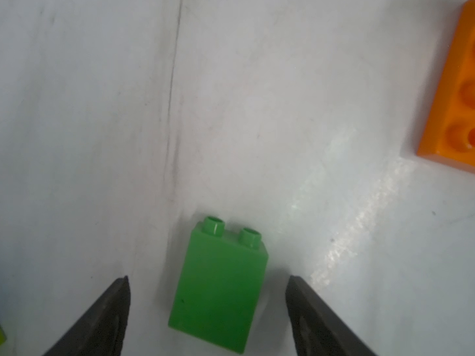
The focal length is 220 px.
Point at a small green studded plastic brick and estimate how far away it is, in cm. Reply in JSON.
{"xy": [221, 279], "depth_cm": 8.6}
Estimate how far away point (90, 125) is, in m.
0.110
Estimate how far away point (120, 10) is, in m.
0.109
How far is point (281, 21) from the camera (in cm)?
9.9
